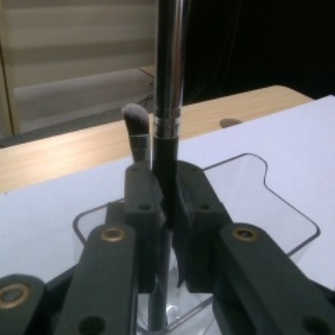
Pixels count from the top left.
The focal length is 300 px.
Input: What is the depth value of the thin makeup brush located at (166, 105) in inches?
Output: 3.4
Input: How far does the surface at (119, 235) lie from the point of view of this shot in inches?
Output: 2.8
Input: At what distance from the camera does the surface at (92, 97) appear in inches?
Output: 70.0
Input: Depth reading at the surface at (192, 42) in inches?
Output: 51.6
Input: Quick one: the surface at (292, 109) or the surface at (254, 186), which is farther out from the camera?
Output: surface at (292, 109)
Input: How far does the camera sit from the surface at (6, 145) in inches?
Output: 53.2
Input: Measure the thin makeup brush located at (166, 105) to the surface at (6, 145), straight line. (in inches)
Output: 58.3
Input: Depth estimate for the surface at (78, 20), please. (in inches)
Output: 52.4
